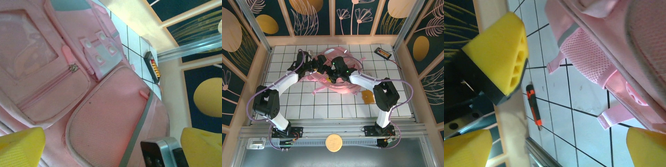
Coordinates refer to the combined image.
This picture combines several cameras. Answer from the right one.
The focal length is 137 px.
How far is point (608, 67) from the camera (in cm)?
14.7
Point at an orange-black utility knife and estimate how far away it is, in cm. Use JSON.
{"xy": [533, 104], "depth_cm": 46.6}
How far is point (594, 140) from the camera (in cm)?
27.4
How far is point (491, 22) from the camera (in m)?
0.55
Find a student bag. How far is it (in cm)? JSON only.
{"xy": [610, 41], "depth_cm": 12.9}
